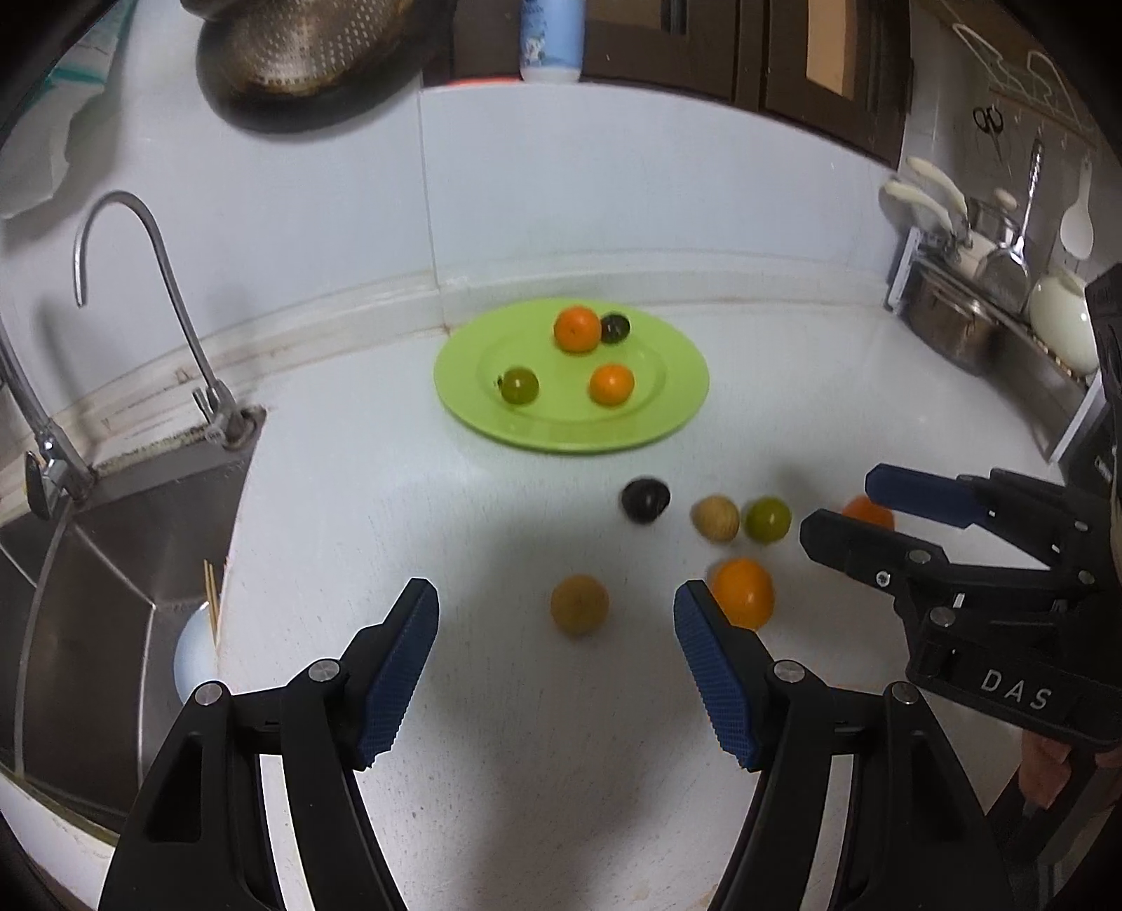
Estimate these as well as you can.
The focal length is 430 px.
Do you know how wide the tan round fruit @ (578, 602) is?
2.7 cm

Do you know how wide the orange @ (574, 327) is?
3.9 cm

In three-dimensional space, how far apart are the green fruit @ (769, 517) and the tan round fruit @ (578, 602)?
12.1 cm

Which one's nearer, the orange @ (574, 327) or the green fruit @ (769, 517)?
The green fruit

